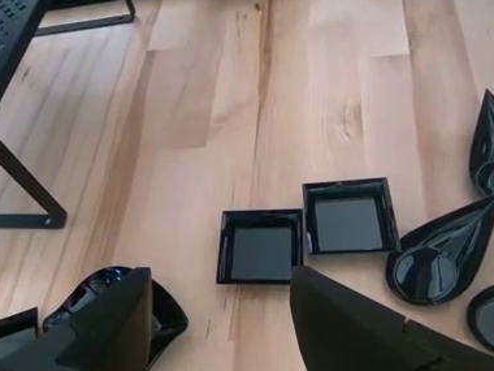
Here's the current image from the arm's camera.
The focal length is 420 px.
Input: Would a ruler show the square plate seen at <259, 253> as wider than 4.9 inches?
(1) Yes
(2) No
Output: 2
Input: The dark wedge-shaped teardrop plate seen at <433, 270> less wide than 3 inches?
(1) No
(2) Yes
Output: 2
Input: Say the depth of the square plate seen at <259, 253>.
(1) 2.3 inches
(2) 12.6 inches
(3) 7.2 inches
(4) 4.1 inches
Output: 2
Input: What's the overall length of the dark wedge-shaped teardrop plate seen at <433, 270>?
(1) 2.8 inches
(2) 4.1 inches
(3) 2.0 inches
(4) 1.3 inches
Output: 1
